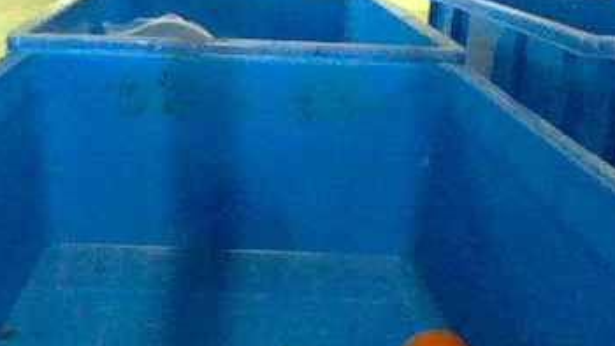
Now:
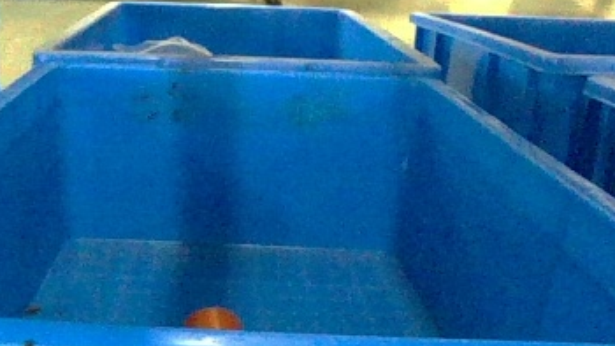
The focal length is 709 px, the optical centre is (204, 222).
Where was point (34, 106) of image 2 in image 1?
[3, 101]
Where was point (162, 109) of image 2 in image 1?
[153, 100]
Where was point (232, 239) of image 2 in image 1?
[234, 244]
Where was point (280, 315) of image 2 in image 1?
[286, 335]
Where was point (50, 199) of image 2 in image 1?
[26, 203]
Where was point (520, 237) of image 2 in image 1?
[579, 267]
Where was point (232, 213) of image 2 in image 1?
[232, 215]
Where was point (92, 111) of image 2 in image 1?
[73, 103]
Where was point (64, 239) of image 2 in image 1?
[45, 245]
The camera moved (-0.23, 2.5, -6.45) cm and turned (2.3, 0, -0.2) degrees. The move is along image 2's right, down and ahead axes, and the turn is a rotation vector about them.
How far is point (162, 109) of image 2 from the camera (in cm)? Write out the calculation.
In image 1: (153, 100)
Lens distortion: small
Corrected for the turn = (153, 100) rotated by (-2.3, 0, 0.2) degrees = (154, 129)
Shift in y = 129 - 109 = 20 px
Pixels from centre = 129 - 222 = -93 px
Depth = (focal length · move down - pixels from centre · move ahead) / shift = (709 · 2.5 - (-93) · (-6.45)) / 20 = (1772.5 - 599.85) / 20 = 1172.65 / 20 = 58.6 cm
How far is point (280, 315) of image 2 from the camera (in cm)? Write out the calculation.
In image 1: (286, 335)
Lens distortion: small
Corrected for the turn = (286, 335) rotated by (-2.3, 0, 0.2) degrees = (286, 365)
Shift in y = 365 - 315 = 50 px
Pixels from centre = 365 - 222 = 143 px
Depth = (focal length · move down - pixels from centre · move ahead) / shift = (709 · 2.5 - 143 · (-6.45)) / 50 = (1772.5 - (-922.35)) / 50 = 2694.85 / 50 = 53.9 cm
